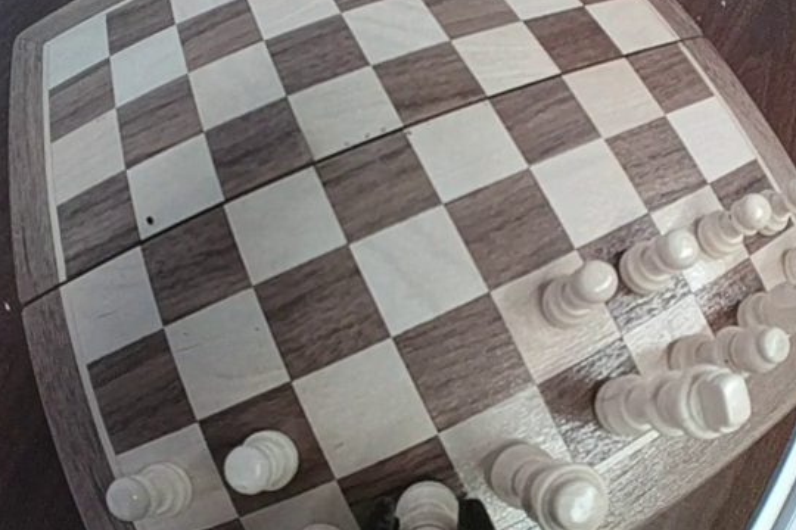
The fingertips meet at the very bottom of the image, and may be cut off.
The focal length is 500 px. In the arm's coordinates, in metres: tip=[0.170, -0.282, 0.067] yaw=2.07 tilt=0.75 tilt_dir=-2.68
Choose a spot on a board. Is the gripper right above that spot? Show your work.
Board: pixel (316, 146)
Going straight down, the gripper lands at: (428, 522)
Error right in the image ≈ -0.034 m
Error up in the image ≈ 0.104 m
Image right, in the arm's axes = (cos(yaw), sin(yaw)) = (cos(2.07), sin(2.07)) = (-0.479, 0.878)
Image up, in the arm's axes = (-sin(yaw), cos(yaw)) = (-0.878, -0.479)
Move = error right × image right + error up × image up = -0.034 × (-0.479, 0.878) + 0.104 × (-0.878, -0.479) = (-0.075, -0.080) m
Target = tip + move = (0.170, -0.282) + (-0.075, -0.080) = (0.095, -0.362) m
Distance to move = √((-0.075)² + (-0.080)²) = 0.110 m
Lined up (within 0.02 m)? 0.110 ≥ 0.02, so no
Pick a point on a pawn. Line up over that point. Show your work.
Pawn: pixel (260, 464)
Going straight down, the gripper lands at: (428, 522)
Error right in the image ≈ -0.038 m
Error up in the image ≈ 0.010 m
Image right, in the arm's axes = (cos(yaw), sin(yaw)) = (cos(2.07), sin(2.07)) = (-0.479, 0.878)
Image up, in the arm's axes = (-sin(yaw), cos(yaw)) = (-0.878, -0.479)
Move = error right × image right + error up × image up = -0.038 × (-0.479, 0.878) + 0.010 × (-0.878, -0.479) = (0.009, -0.038) m
Target = tip + move = (0.170, -0.282) + (0.009, -0.038) = (0.179, -0.320) m
Distance to move = √(0.009² + (-0.038)²) = 0.039 m
Lined up before moving (within 0.02 m)? 0.039 ≥ 0.02, so no
